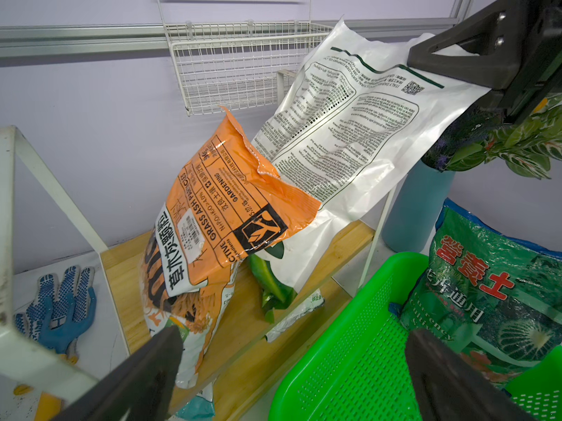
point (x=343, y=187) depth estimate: 20 cm
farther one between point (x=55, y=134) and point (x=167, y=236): point (x=55, y=134)
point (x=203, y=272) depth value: 17 cm
